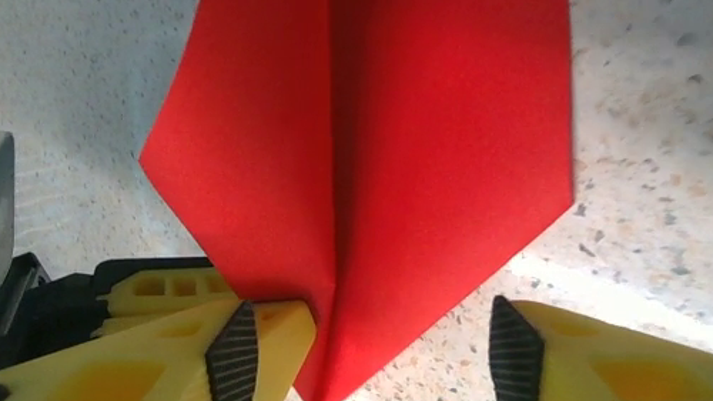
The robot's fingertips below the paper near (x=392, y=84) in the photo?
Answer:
yep
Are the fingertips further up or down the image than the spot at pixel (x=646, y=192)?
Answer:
down
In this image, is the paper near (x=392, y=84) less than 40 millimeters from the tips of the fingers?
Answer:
nope
